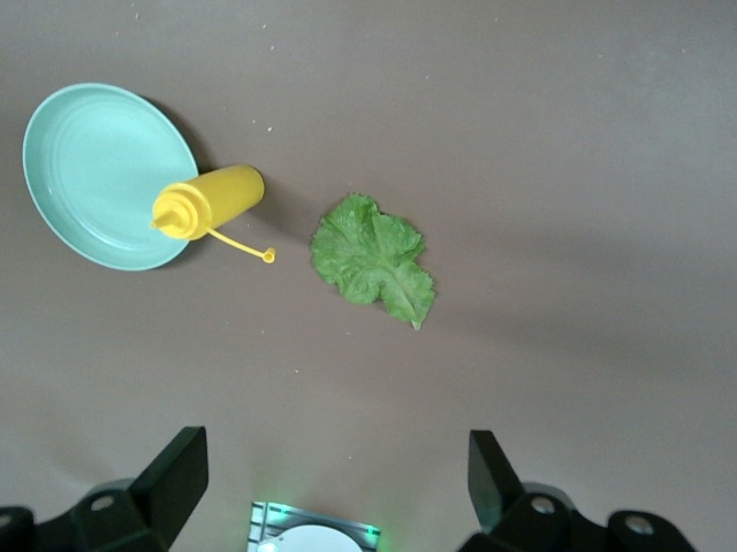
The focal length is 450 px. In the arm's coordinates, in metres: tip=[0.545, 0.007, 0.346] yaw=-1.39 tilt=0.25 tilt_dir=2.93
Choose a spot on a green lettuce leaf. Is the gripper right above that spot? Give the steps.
Green lettuce leaf: pixel (364, 247)
Where the gripper would land: (387, 230)
Error right in the image ≈ -0.026 m
Error up in the image ≈ -0.023 m
Image right, in the arm's axes = (cos(yaw), sin(yaw)) = (cos(-1.39), sin(-1.39)) = (0.180, -0.984)
Image up, in the arm's axes = (-sin(yaw), cos(yaw)) = (0.984, 0.180)
Move = error right × image right + error up × image up = -0.026 × (0.180, -0.984) + (-0.023) × (0.984, 0.180) = (-0.027, 0.021) m
New position = tip + move = (0.545, 0.007) + (-0.027, 0.021) = (0.518, 0.028) m
Length of the move = √((-0.027)² + 0.021²) = 0.034 m
Lined up (within 0.02 m)? 0.034 ≥ 0.02, so no
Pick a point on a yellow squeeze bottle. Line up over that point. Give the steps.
Yellow squeeze bottle: pixel (190, 207)
Where the gripper would land: (387, 230)
Error right in the image ≈ -0.148 m
Error up in the image ≈ 0.047 m
Image right, in the arm's axes = (cos(yaw), sin(yaw)) = (cos(-1.39), sin(-1.39)) = (0.180, -0.984)
Image up, in the arm's axes = (-sin(yaw), cos(yaw)) = (0.984, 0.180)
Move = error right × image right + error up × image up = -0.148 × (0.180, -0.984) + 0.047 × (0.984, 0.180) = (0.020, 0.154) m
New position = tip + move = (0.545, 0.007) + (0.020, 0.154) = (0.565, 0.161) m
Length of the move = √(0.020² + 0.154²) = 0.155 m
Lined up before the move (within 0.02 m)? 0.155 ≥ 0.02, so no
